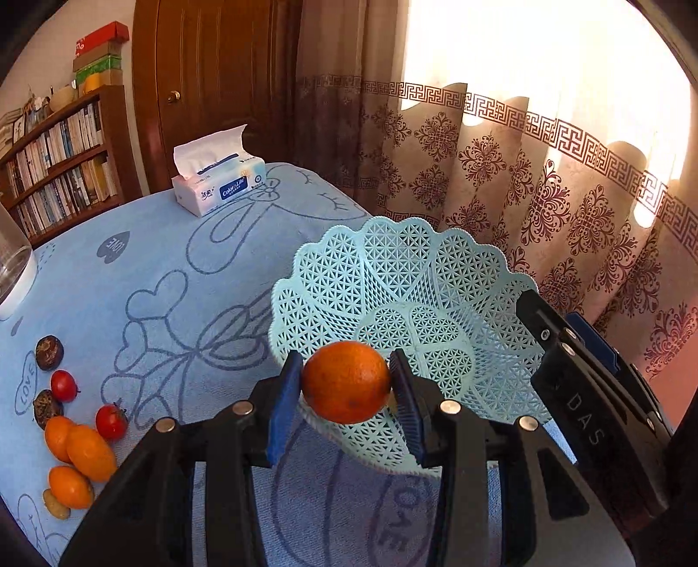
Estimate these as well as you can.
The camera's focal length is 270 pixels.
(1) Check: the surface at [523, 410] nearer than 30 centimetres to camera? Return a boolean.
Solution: True
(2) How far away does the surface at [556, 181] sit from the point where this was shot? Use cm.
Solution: 28.2 centimetres
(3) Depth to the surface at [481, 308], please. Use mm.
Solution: 228 millimetres
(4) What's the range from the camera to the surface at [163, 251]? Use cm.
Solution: 26.8 centimetres
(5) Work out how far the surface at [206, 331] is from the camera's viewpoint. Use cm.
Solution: 20.3 centimetres
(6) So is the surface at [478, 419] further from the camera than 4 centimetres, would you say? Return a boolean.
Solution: True
